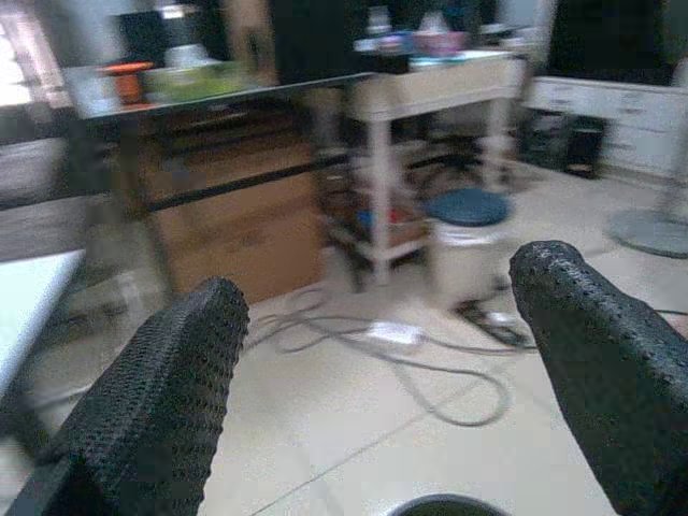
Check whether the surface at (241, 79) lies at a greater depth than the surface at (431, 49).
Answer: no
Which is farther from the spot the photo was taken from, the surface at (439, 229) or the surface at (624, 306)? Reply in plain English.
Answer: Between the surface at (439, 229) and the surface at (624, 306), the object deeper in the scene is the surface at (439, 229).
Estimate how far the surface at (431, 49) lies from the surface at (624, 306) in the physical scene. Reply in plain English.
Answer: In the real scene, the surface at (624, 306) and the surface at (431, 49) are separated by 1.411 meters, point to point.
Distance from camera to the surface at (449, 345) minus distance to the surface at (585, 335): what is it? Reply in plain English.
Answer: How much farther the surface at (449, 345) is than the surface at (585, 335) from the camera: 1.157 meters.
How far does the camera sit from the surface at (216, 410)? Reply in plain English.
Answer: The z-distance from the camera to the surface at (216, 410) is 0.080 meters.
